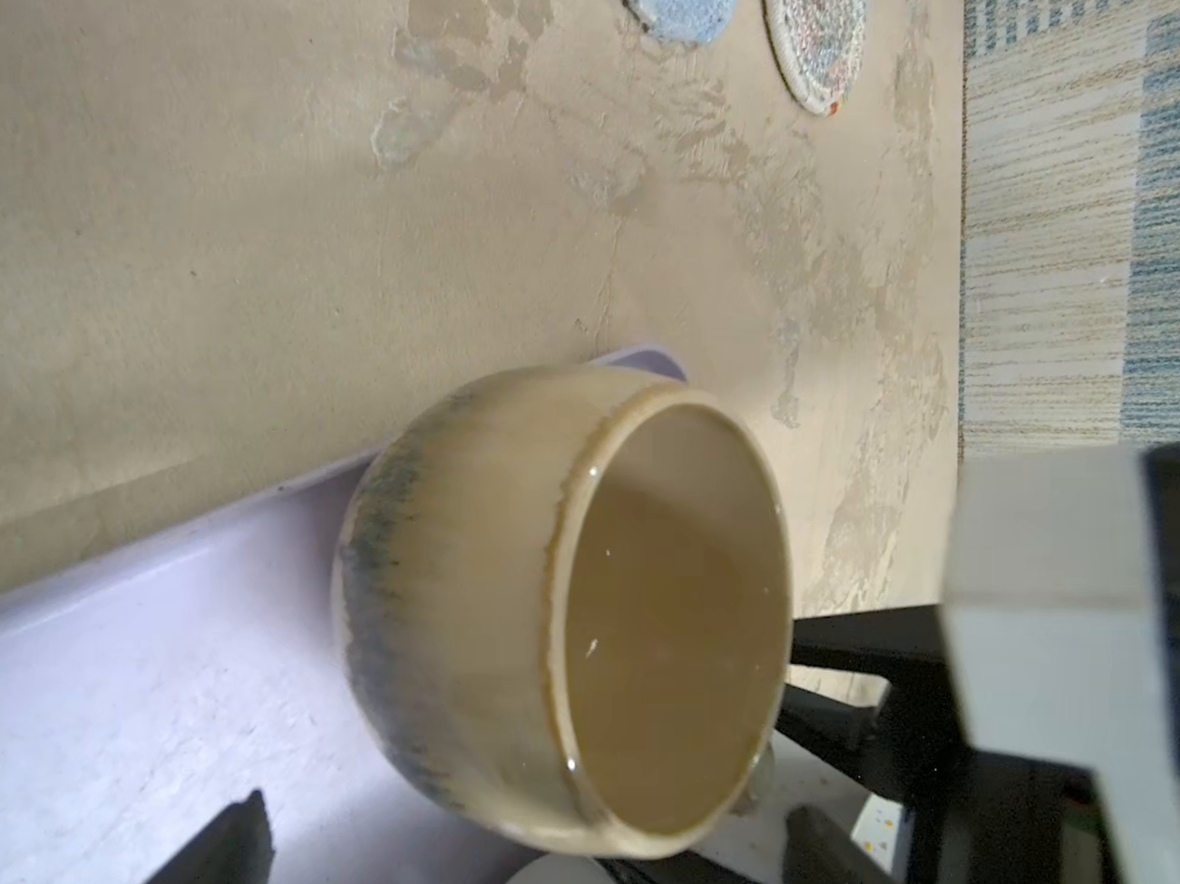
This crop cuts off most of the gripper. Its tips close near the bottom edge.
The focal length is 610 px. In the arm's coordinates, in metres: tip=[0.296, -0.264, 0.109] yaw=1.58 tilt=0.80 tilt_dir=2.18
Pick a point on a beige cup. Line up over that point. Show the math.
Beige cup: at (561, 558)
Spot straight below the gripper: (296, 682)
Gap right in the picture ≈ 0.007 m
Gap up in the picture ≈ 0.041 m
Picture right, in the arm's axes = (cos(yaw), sin(yaw)) = (cos(1.58), sin(1.58)) = (-0.009, 1.000)
Picture up, in the arm's axes = (-sin(yaw), cos(yaw)) = (-1.000, -0.009)
Move = gap right × picture right + gap up × picture up = 0.007 × (-0.009, 1.000) + 0.041 × (-1.000, -0.009) = (-0.041, 0.007) m
Goal = tip + move = (0.296, -0.264) + (-0.041, 0.007) = (0.255, -0.257) m
Distance to move = √((-0.041)² + 0.007²) = 0.042 m
Lined up already (within 0.02 m)? 0.042 ≥ 0.02, so no
